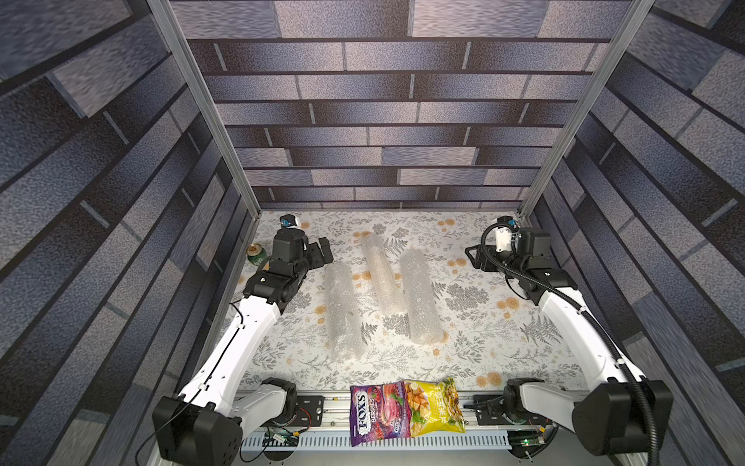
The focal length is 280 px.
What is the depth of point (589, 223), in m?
0.892
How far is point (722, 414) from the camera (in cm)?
55.4
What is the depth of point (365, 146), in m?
1.047
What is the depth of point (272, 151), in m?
1.051
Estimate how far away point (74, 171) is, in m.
0.510
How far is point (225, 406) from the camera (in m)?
0.408
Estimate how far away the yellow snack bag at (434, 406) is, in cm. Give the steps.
Edges: (408, 409), (460, 403)
Actual span ≈ 13.8 cm
Span in the image = √((460 - 408)² + (409 - 403)²) = 52 px
Distance = focal length · actual span / span in the image = 280 · 13.8 / 52 = 74.3 cm
